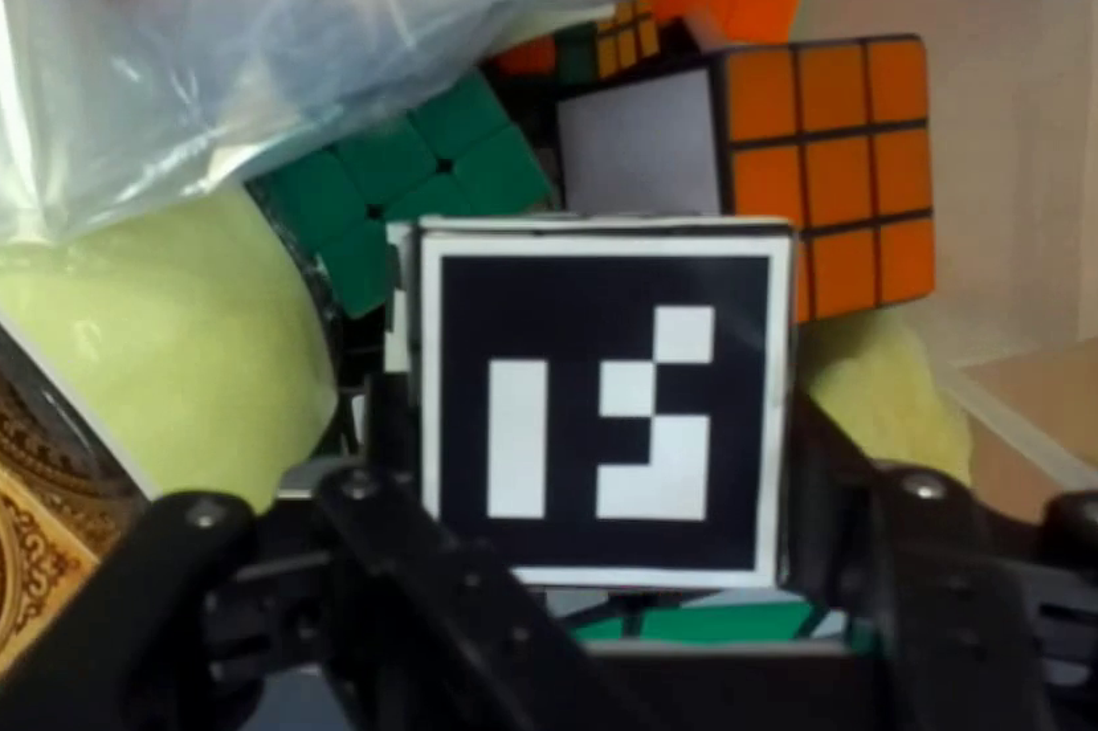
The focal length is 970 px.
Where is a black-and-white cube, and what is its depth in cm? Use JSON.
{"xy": [598, 325], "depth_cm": 14.2}
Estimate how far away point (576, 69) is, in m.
0.222
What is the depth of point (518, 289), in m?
0.141
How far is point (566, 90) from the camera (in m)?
0.219
